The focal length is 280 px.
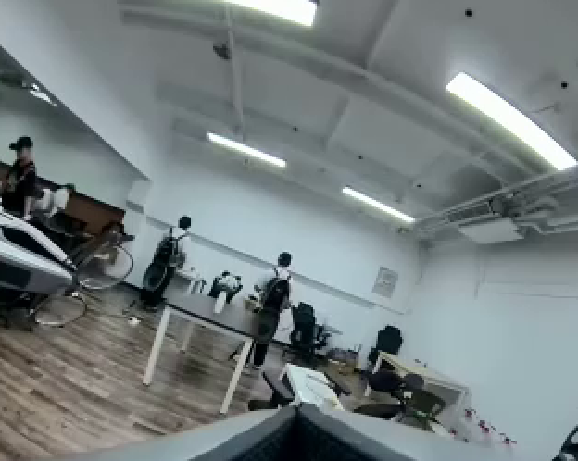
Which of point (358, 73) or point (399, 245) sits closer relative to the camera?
point (358, 73)

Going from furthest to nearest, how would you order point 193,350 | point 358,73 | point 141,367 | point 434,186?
point 434,186, point 193,350, point 358,73, point 141,367

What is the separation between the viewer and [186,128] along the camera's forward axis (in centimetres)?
488.8

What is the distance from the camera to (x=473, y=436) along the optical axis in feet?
7.263

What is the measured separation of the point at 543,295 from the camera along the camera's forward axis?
8.040 ft

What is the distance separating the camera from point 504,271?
3230mm

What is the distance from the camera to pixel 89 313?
9.377 ft

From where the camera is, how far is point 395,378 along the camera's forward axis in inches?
42.69

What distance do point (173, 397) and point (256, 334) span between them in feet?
2.886

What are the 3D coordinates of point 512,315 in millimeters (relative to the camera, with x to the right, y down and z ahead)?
(2782, 985, 2786)

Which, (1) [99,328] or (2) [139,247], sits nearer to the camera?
(1) [99,328]

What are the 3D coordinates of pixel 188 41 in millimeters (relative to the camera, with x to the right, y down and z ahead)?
(-1201, -2287, 3007)

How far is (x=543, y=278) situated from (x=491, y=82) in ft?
7.445

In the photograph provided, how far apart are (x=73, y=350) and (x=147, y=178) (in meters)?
3.537

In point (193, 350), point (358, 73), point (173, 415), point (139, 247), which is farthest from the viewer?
point (139, 247)

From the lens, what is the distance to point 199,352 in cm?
315.6

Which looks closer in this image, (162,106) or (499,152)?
(499,152)

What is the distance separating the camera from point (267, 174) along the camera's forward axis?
17.340ft

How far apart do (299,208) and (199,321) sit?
3.543 m

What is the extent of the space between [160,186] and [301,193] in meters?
2.680

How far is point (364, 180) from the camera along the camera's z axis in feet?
14.122

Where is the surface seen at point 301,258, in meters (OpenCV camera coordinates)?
(0.225, 0.523, 5.234)

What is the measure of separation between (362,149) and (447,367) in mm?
3474
